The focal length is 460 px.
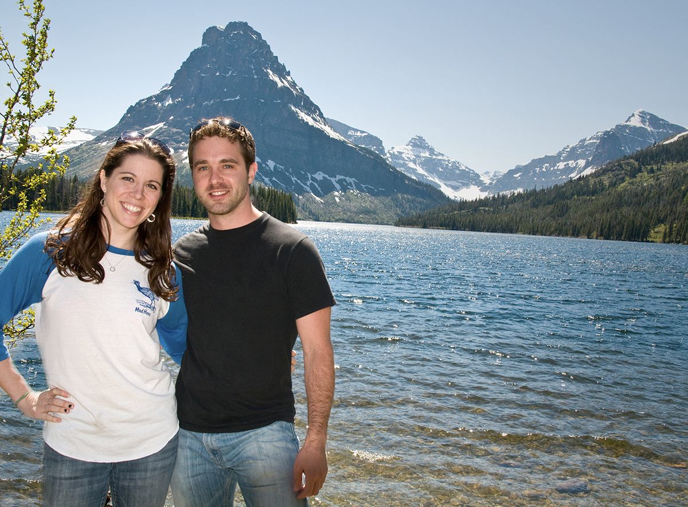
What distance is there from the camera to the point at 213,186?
4.17 metres

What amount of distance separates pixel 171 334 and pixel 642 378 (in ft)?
62.2

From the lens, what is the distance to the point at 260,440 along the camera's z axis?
12.5 ft

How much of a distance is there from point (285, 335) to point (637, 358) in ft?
72.6

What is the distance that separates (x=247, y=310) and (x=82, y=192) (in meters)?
1.74

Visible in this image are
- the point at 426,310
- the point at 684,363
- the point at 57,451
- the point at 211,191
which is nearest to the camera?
the point at 57,451

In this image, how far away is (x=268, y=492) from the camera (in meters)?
3.73

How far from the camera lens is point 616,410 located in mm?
13602

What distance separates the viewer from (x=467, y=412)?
12461mm

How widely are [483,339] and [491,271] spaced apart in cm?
4219

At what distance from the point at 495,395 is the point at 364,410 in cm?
445

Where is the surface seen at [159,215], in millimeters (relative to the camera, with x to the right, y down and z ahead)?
(-1643, -339, 4117)

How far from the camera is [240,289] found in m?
4.00

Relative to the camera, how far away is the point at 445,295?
38125 mm

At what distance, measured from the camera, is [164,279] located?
384cm

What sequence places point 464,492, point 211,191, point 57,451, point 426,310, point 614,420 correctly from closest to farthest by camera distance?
point 57,451, point 211,191, point 464,492, point 614,420, point 426,310

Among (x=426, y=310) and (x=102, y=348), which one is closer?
(x=102, y=348)

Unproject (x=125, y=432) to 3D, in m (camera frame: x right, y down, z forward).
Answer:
(-1.68, 1.37, 3.55)

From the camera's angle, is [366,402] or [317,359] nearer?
[317,359]

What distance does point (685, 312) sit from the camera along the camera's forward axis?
36.1m

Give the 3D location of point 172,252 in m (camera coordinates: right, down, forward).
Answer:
(-1.56, -0.01, 4.23)

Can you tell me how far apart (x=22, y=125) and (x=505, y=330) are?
77.2 feet

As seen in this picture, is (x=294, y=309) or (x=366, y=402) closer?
(x=294, y=309)
